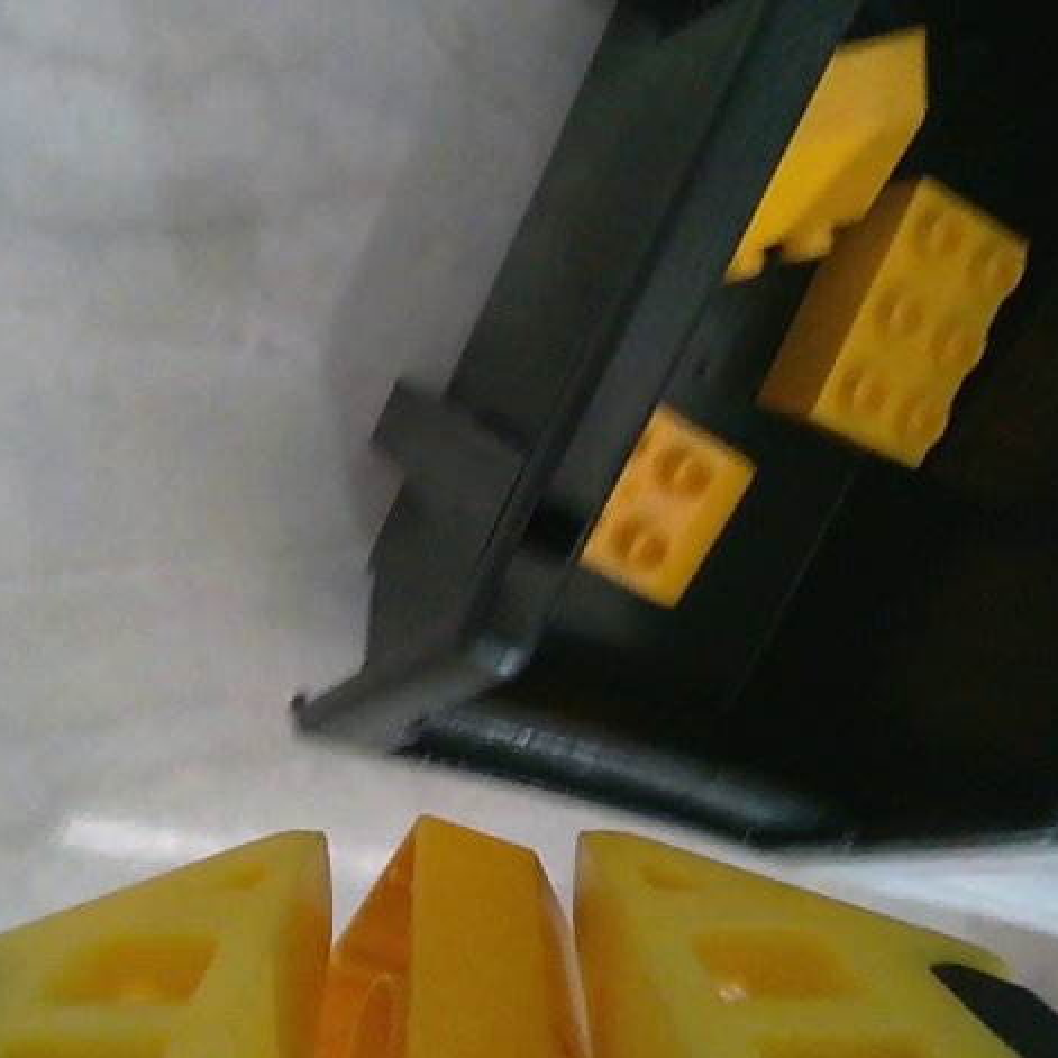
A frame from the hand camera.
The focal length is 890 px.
<question>After turning the picture upside down, would the yellow sloped plastic brick located at (865,113) end up nearer the top edge than the yellow lego located at (879,349)?</question>
<answer>no</answer>
<question>If your eyes travel up the frame, which of the yellow lego located at (879,349) or the yellow sloped plastic brick located at (865,113) is the final one they meet?</question>
<answer>the yellow sloped plastic brick</answer>
<question>With col = 1 - int(2 * x / width), which index would the yellow sloped plastic brick located at (865,113) get, column 1 or column 0?</question>
<answer>column 0</answer>
